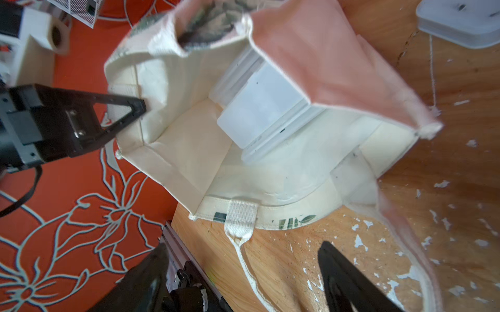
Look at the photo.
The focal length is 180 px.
How much further along its pointing direction must the tool tip go to reach the level of the pencil case at column 262, row 107?

~18.5 centimeters.

What's the horizontal offset of the pencil case at column 262, row 107 from the tool tip in this view?

2.3 centimeters right.

